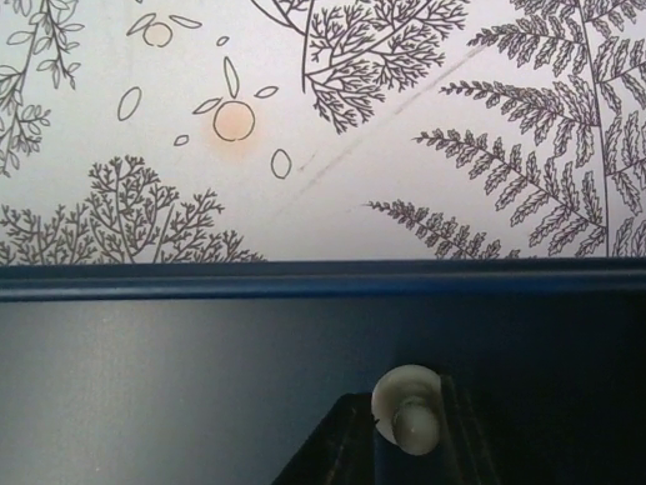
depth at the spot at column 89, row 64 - 5 in
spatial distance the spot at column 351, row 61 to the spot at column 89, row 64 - 2 in
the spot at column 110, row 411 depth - 5 in
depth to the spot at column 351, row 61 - 5 in
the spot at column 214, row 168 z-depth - 5 in
